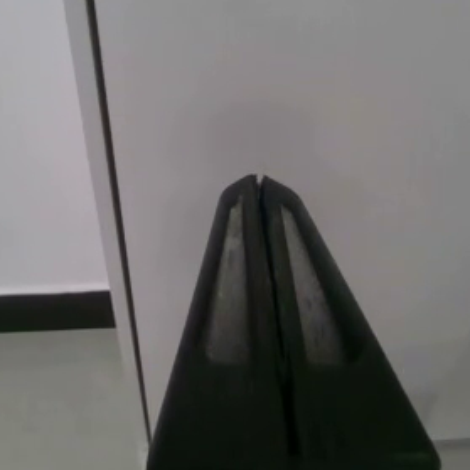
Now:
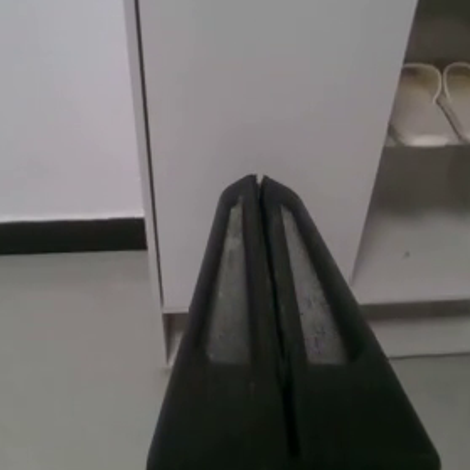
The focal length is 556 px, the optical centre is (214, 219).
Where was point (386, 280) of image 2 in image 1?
[465, 402]
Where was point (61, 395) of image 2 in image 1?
out of view
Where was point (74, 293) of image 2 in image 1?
[32, 394]
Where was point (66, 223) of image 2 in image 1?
[22, 298]
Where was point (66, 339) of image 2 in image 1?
[15, 466]
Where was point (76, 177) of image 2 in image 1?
[32, 242]
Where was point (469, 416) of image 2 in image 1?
out of view
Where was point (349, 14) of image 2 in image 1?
out of view
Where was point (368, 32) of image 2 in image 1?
out of view
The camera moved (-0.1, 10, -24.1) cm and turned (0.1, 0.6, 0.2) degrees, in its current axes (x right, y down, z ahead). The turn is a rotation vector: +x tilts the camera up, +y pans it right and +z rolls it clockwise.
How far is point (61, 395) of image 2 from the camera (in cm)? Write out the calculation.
In image 1: out of view, so can't triangulate
Estimated depth ~ 81.5 cm
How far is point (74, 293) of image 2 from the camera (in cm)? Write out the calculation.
In image 1: (32, 394)
Lens distortion: small
Corrected for the turn = (32, 394) rotated by (-0.1, -0.6, -0.2) degrees = (26, 396)
Disparity in y = 396 - 293 = 103 px
Pixels from centre = 396 - 219 = 177 px
Depth = (focal length * move down - pixels from centre * move ahead) / disparity = (556 * 10 - 177 * (-24.1)) / 103 = (5560 - (-4265.7)) / 103 = 9825.7 / 103 = 95.4 cm
